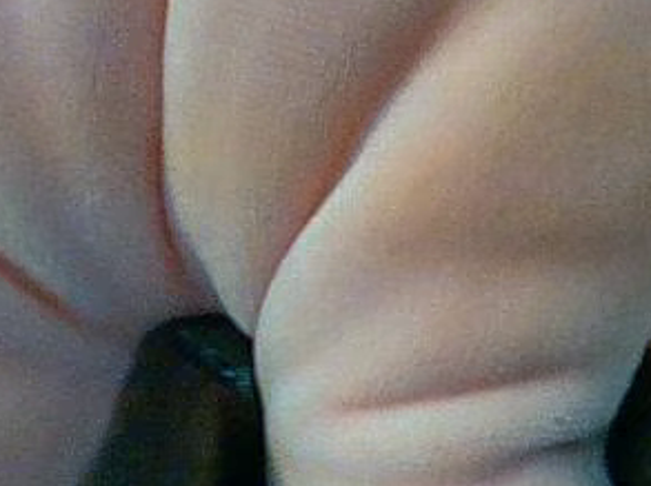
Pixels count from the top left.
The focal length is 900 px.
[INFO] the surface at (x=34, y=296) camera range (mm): 85
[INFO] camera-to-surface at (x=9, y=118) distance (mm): 76
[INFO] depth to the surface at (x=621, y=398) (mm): 75
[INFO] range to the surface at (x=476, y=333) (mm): 66
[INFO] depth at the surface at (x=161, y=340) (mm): 85
